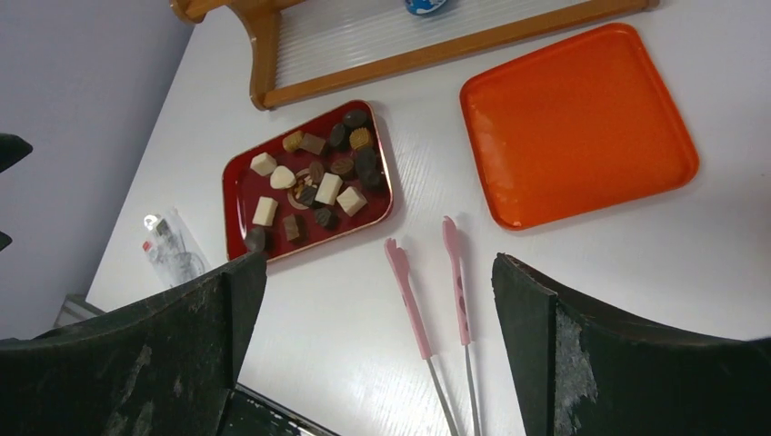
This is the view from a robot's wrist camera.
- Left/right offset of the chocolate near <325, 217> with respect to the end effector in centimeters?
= 7.6 to the left
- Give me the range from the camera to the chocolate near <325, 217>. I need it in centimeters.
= 47.0
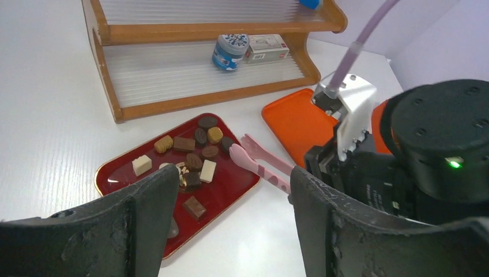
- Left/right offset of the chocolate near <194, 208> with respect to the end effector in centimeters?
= 7.2 to the left
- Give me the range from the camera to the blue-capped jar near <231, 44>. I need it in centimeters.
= 49.7
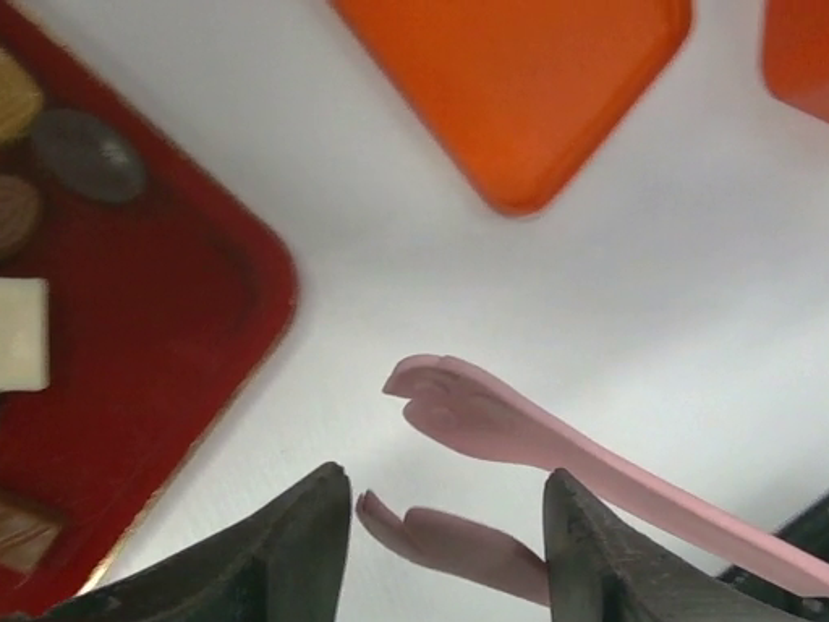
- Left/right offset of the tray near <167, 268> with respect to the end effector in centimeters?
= 10.9 to the left
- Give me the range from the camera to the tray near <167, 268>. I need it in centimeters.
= 26.0
